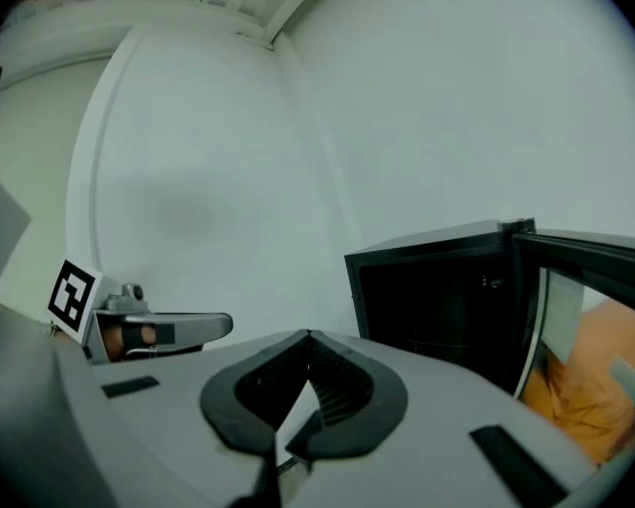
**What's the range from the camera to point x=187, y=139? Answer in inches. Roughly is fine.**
19

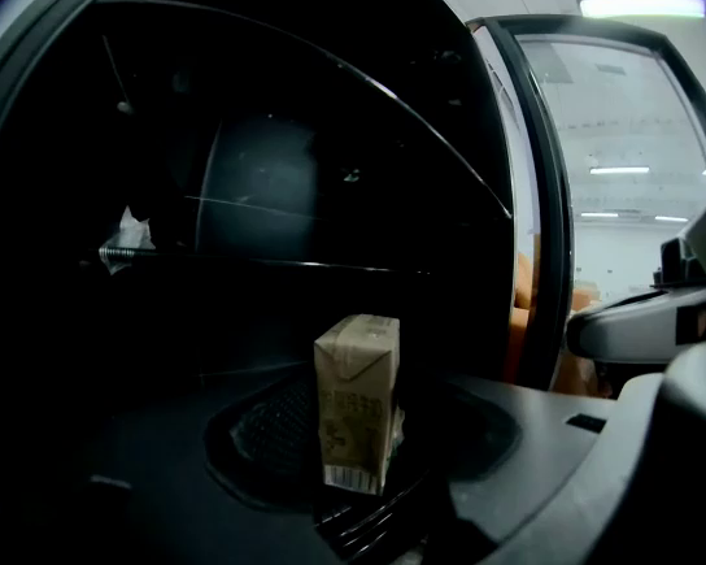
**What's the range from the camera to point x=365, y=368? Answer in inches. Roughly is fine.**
3

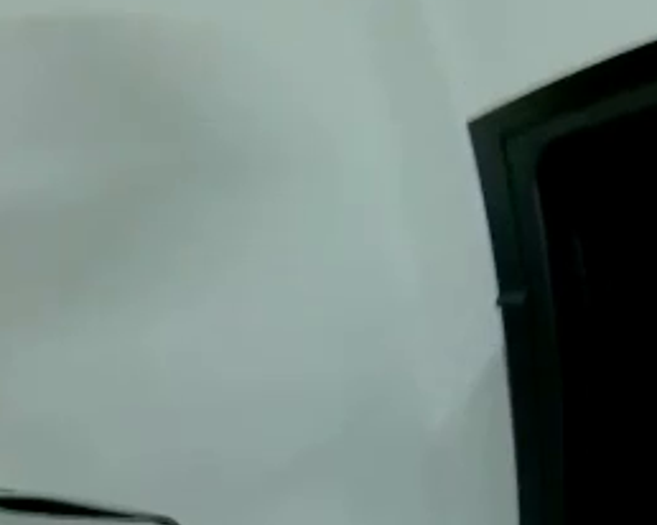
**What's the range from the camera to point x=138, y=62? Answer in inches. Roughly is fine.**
19

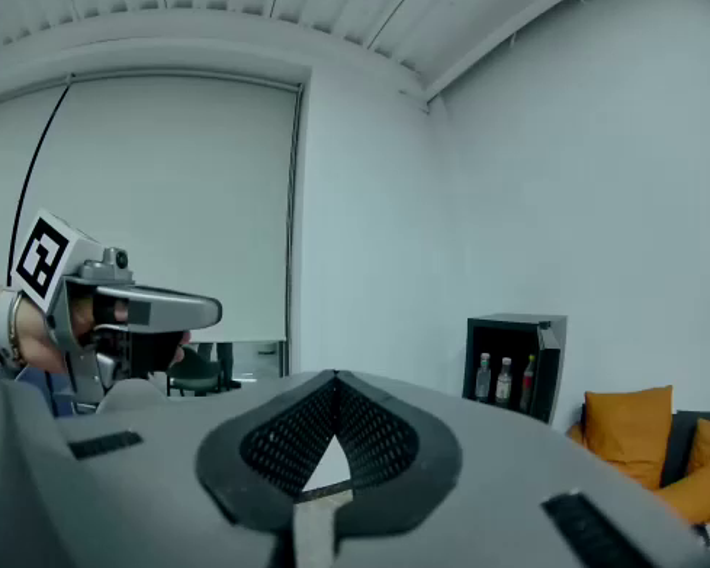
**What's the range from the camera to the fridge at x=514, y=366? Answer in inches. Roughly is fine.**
34

